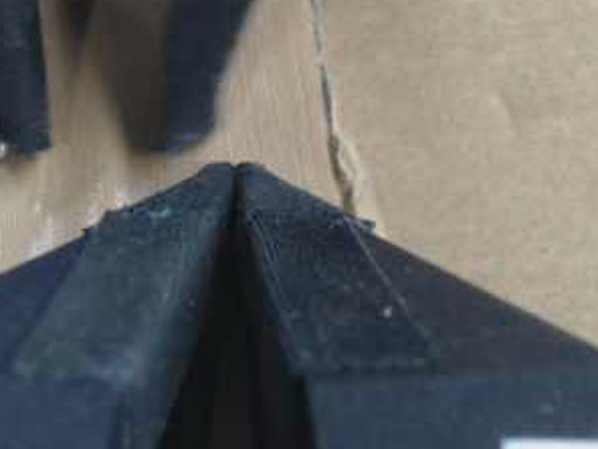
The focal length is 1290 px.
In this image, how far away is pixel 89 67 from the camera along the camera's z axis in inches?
5.68

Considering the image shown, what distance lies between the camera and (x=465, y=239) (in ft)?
0.486

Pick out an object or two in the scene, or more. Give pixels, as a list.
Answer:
- tape (277,94)
- seams (326,112)

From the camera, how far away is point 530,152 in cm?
14.0

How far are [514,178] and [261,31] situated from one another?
33 mm

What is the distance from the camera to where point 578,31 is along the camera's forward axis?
0.146 metres

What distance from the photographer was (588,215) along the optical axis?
0.448ft

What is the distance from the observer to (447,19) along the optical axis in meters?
0.147

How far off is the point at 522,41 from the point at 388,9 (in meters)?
0.016

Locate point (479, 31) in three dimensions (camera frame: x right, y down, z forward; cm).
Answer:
(2.1, -2.2, 14.7)

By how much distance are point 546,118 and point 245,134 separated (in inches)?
1.39

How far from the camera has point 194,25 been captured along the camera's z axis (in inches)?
4.93

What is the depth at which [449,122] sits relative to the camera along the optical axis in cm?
14.1

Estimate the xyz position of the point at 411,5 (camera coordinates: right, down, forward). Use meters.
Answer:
(0.013, -0.025, 0.148)

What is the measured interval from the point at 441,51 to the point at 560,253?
0.089 ft
